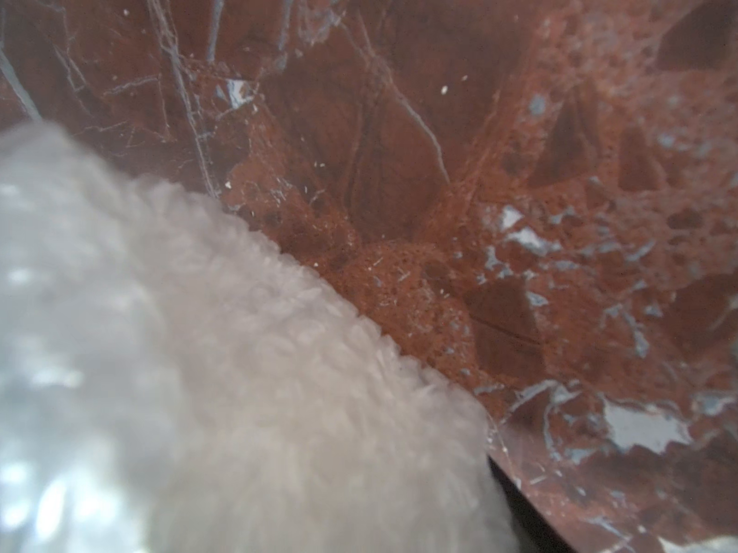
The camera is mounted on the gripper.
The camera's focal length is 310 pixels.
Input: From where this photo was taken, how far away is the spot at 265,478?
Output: roughly 7.3 centimeters
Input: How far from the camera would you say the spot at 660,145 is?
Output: roughly 8.6 centimeters
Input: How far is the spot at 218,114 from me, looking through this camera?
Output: roughly 12.2 centimeters
